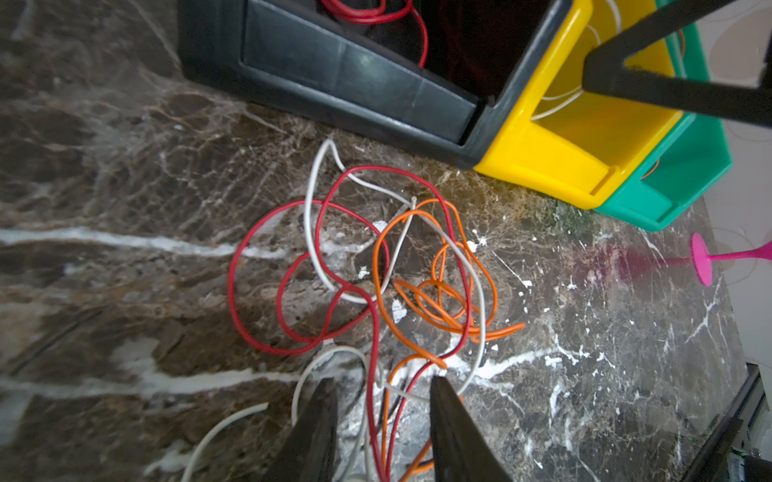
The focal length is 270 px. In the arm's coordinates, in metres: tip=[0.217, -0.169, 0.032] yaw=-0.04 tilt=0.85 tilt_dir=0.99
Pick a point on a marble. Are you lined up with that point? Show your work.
Marble: pixel (146, 166)
Where the gripper would land if lowered straight down: (354, 378)
Gap right in the picture: about -0.080 m
Gap up in the picture: about 0.072 m
Picture right, in the arm's axes = (cos(yaw), sin(yaw)) = (cos(-0.04), sin(-0.04)) = (0.999, -0.040)
Picture up, in the arm's axes = (-sin(yaw), cos(yaw)) = (0.040, 0.999)
Move = gap right * picture right + gap up * picture up = -0.080 * (0.999, -0.040) + 0.072 * (0.040, 0.999) = (-0.077, 0.075) m
New position = tip + move = (0.217, -0.169) + (-0.077, 0.075) = (0.140, -0.094) m
Distance to move = sqrt((-0.077)^2 + 0.075^2) = 0.107 m
Lined up (within 0.02 m)? 0.107 >= 0.02, so no
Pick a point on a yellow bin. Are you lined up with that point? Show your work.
Yellow bin: pixel (572, 154)
Where the gripper would land if lowered straight down: (354, 378)
Gap right in the picture: about 0.112 m
Gap up in the picture: about 0.107 m
Picture right, in the arm's axes = (cos(yaw), sin(yaw)) = (cos(-0.04), sin(-0.04)) = (0.999, -0.040)
Picture up, in the arm's axes = (-sin(yaw), cos(yaw)) = (0.040, 0.999)
Move = gap right * picture right + gap up * picture up = 0.112 * (0.999, -0.040) + 0.107 * (0.040, 0.999) = (0.116, 0.102) m
New position = tip + move = (0.217, -0.169) + (0.116, 0.102) = (0.333, -0.067) m
Distance to move = sqrt(0.116^2 + 0.102^2) = 0.154 m
Lined up (within 0.02 m)? 0.154 >= 0.02, so no
